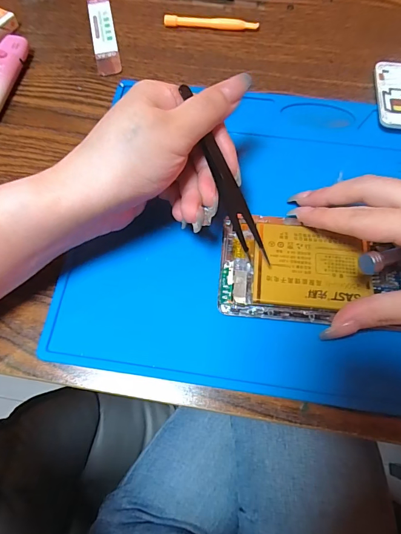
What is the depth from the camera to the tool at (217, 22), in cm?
32.2
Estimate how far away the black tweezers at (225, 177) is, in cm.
21.7
